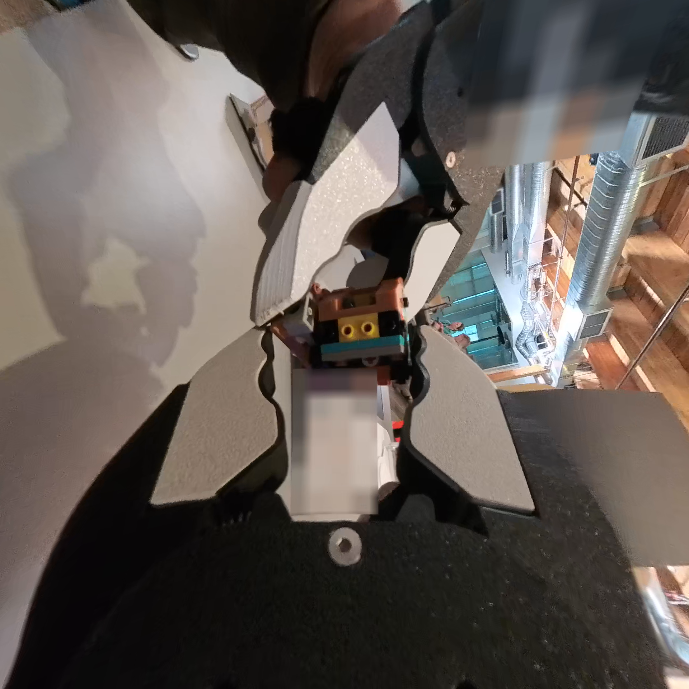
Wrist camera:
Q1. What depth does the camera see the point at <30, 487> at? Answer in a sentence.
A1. From the lens, the point at <30, 487> is about 13.9cm away.

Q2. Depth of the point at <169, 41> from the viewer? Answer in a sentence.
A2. The range from the camera to the point at <169, 41> is 21.0cm.

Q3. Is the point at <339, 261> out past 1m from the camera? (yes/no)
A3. No

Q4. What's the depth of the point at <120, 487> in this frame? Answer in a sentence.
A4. From the lens, the point at <120, 487> is about 6.2cm away.

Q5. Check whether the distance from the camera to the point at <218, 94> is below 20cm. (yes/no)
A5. No

